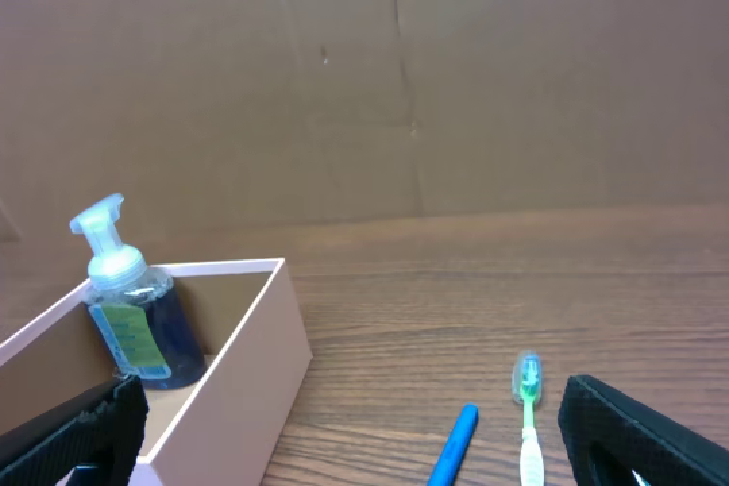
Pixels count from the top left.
gripper approach distance the blue pen-like stick at pixel 448,465: 113 mm
finger-to-bottle at pixel 130,301 gap: 311 mm
lateral correction for the blue pen-like stick at pixel 448,465: Right
Aim at the blue pen-like stick at pixel 448,465 image vertical direction: Down
